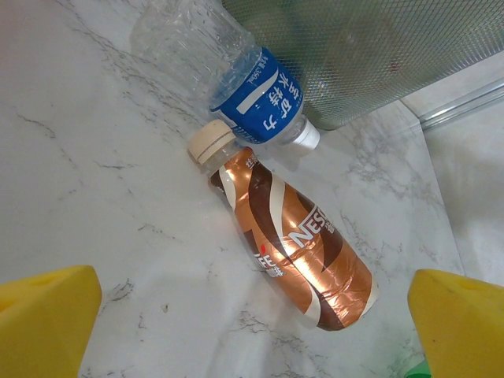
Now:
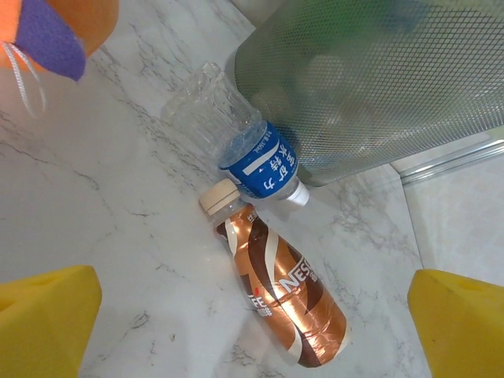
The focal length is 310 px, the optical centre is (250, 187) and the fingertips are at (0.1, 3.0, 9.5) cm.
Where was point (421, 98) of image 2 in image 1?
out of view
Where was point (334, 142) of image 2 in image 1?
[346, 69]
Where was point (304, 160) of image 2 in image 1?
[311, 96]
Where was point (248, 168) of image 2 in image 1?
[243, 105]
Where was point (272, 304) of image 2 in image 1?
[282, 262]
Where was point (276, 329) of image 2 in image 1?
[290, 290]
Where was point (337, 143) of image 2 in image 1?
[350, 71]
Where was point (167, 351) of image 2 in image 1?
[159, 324]
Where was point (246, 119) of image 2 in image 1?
[234, 41]
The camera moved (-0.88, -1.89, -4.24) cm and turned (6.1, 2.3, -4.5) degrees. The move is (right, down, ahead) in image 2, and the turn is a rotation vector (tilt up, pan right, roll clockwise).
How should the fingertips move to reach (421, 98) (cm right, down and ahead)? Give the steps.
Match in image 1: out of view, so can't triangulate
Estimated depth ~ 24.9 cm
Right of the camera ~ 13.9 cm
Down from the camera ~ -7.2 cm
From the fingertips = (right, down, depth) - fingertips = (13.9, -7.2, 24.9) - (0.1, 3.0, 9.5) = (13.8, -10.2, 15.4) cm
Between the fingers? no
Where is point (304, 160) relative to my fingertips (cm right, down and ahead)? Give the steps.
Match in image 1: (311, 96)
Lens distortion: small
Corrected for the turn = (311, 96) rotated by (-6.1, -2.3, 4.5) degrees = (302, 136)
Shift in y = 136 - 160 = -24 px
Pixels from centre = 136 - 187 = -51 px
Depth = (focal length * move down - pixels from centre * move ahead) / shift = (310 * (-1.89) - (-51) * (-4.24)) / (-24) = (-585.9 - 216.24) / (-24) = -802.14 / (-24) = 33.4 cm
Right of the camera = (x - centre x) * depth / focal length = (304 - 250) * 33.4 / 310 = 5.8 cm
Down from the camera = (y - centre y) * depth / focal length = (160 - 187) * 33.4 / 310 = -2.9 cm
From the fingertips = (right, down, depth) - fingertips = (5.8, -2.9, 33.4) - (0.1, 3.0, 9.5) = (5.7, -5.9, 23.9) cm
Between the fingers? no
